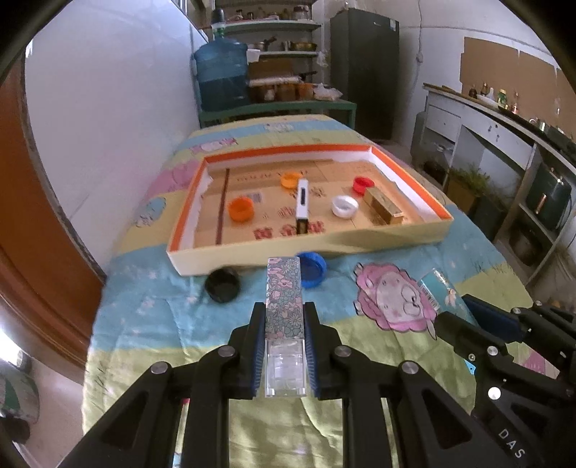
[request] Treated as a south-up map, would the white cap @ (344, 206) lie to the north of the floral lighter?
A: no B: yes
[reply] A
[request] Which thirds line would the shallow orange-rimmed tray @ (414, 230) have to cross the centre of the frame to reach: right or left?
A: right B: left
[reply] B
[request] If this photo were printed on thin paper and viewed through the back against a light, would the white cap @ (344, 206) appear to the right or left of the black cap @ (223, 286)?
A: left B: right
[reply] A
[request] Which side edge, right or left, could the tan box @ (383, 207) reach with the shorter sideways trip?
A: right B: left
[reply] A
